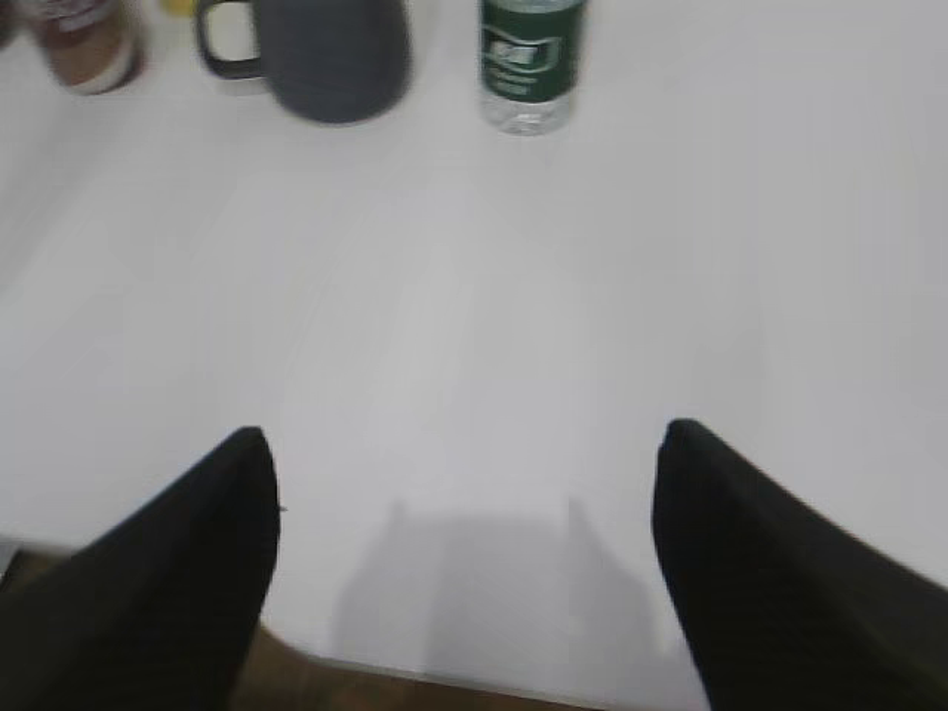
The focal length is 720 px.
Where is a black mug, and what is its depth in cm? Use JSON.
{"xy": [334, 59], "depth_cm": 37.3}
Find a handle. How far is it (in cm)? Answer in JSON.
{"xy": [225, 67], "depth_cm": 40.5}
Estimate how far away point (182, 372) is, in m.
0.324
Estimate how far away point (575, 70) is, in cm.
38.3
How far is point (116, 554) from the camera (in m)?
0.081
